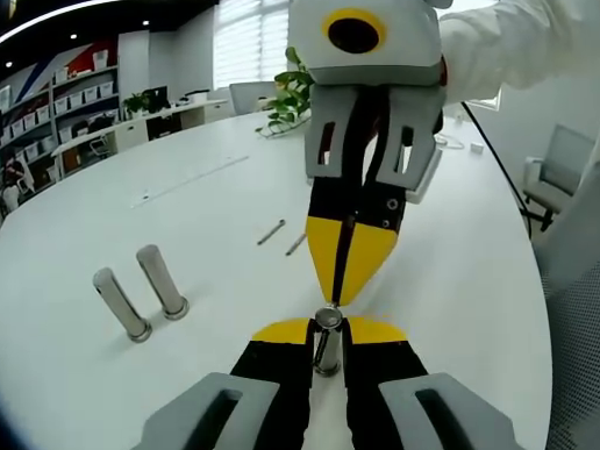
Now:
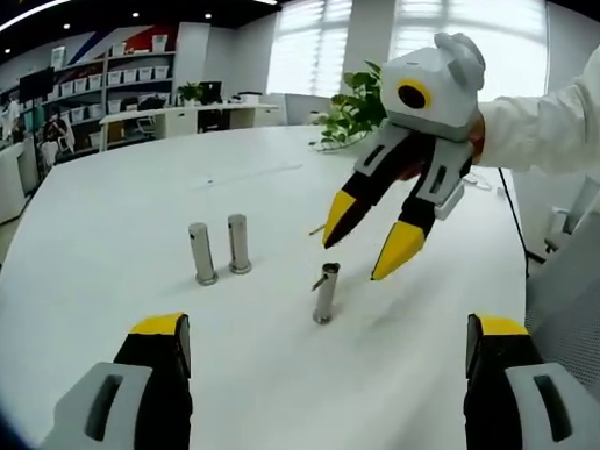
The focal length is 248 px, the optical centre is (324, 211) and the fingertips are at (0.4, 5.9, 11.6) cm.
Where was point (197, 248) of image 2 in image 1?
[111, 301]
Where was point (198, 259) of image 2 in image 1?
[119, 314]
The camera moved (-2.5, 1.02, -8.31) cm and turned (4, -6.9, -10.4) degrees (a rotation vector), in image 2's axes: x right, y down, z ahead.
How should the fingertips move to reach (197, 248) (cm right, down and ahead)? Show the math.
In image 1: (111, 301)
Lens distortion: too large to triangulate
Depth by eye ≈ 21.6 cm
Right of the camera ≈ -12.3 cm
Down from the camera ≈ 3.6 cm
From the fingertips = (right, down, depth) − fingertips = (-12.3, 3.6, 21.6) − (0.4, 5.9, 11.6) = (-12.7, -2.3, 10.0) cm
Between the fingers? no
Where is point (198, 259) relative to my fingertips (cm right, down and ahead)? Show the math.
In image 1: (119, 314)
Lens distortion: too large to triangulate
Depth by eye ≈ 22.1 cm
Right of the camera ≈ -12.6 cm
Down from the camera ≈ 4.8 cm
From the fingertips = (right, down, depth) − fingertips = (-12.6, 4.8, 22.1) − (0.4, 5.9, 11.6) = (-13.0, -1.1, 10.5) cm
Between the fingers? no
